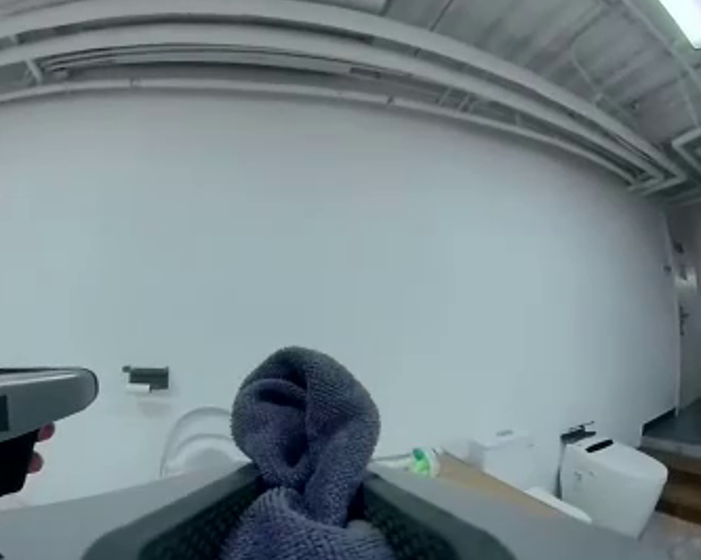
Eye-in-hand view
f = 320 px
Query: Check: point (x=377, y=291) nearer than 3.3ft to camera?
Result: no
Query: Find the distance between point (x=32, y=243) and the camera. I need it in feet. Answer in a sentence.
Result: The picture puts point (x=32, y=243) at a depth of 3.4ft.
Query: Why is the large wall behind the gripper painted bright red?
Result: It is not red; it is white.
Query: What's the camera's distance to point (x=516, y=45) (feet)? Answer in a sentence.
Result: Point (x=516, y=45) is at a depth of 5.3ft.
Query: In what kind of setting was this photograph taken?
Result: It was taken indoors, in a white-walled space with several toilets and exposed pipes overhead.
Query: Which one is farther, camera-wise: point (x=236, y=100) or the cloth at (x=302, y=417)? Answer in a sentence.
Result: In terms of distance to the camera, between point (x=236, y=100) and the cloth at (x=302, y=417) the larger belongs to point (x=236, y=100).
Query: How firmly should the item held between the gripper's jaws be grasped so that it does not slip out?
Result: Firmly, as it is soft fabric.
